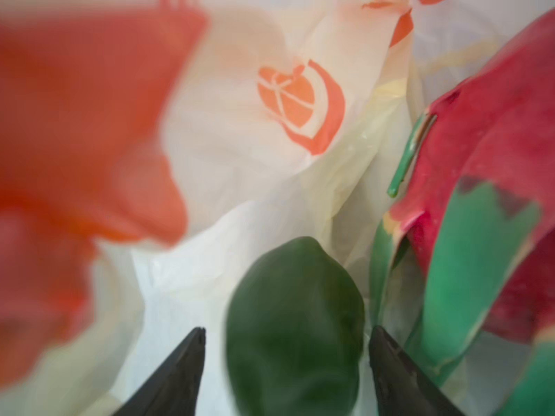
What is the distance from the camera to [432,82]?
0.466 ft

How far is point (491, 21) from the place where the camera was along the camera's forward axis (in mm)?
135

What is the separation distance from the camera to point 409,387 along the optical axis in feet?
0.21

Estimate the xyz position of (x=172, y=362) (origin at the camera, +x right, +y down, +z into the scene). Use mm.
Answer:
(-33, 45, 75)

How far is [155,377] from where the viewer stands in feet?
0.23

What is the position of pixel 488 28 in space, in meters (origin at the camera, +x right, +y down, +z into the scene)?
(0.129, -0.103, 0.135)

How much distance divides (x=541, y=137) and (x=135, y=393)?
0.398 feet

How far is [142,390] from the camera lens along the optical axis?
0.214ft

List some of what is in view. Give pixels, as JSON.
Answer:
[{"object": "smooth dark green oval fruit", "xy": [295, 316]}]

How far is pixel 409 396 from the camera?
63 millimetres

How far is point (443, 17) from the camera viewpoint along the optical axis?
0.14m

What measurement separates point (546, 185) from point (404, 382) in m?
0.06

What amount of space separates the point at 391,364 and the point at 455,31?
0.599 feet

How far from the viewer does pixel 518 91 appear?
6.2 cm
